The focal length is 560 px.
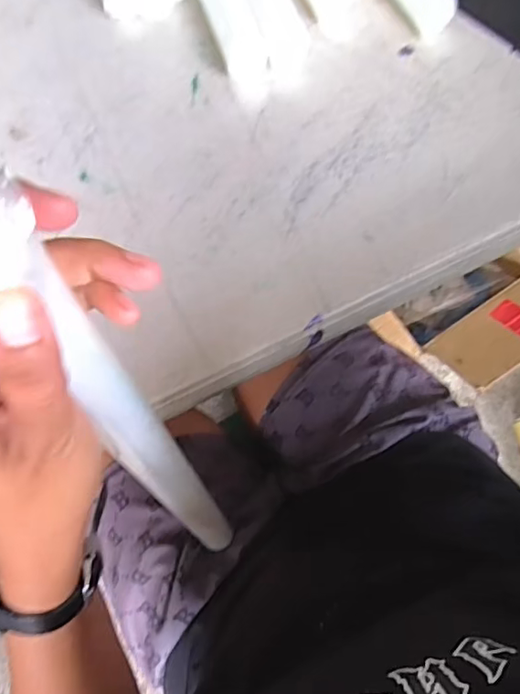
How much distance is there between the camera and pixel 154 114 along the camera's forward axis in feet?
1.44

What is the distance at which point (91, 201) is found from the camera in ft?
1.35

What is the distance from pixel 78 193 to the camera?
413mm

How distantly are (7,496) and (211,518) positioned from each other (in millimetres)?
241

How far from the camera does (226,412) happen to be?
649mm

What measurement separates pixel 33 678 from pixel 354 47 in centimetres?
46.8

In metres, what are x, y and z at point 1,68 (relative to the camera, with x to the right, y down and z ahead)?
(-0.187, -0.198, 0.449)

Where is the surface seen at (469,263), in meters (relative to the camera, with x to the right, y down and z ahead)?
(0.158, -0.061, 0.428)

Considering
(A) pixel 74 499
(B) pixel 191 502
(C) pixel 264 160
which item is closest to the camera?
(A) pixel 74 499

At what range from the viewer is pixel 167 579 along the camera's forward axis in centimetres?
47.3

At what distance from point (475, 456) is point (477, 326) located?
1.524 ft

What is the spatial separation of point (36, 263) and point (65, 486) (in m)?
0.08

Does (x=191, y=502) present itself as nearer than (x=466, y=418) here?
Yes

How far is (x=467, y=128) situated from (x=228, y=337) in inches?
9.36

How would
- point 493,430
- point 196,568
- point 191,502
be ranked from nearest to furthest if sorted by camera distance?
point 191,502 → point 196,568 → point 493,430

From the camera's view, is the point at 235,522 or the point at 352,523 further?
the point at 235,522

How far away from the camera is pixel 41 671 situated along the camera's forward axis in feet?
0.81

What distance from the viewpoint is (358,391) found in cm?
52.5

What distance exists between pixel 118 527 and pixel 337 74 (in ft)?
1.36

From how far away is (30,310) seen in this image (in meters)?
0.16

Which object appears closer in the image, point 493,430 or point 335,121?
point 335,121

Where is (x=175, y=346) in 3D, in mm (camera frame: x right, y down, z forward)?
(-57, 1, 386)

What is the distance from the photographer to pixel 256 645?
1.181 feet
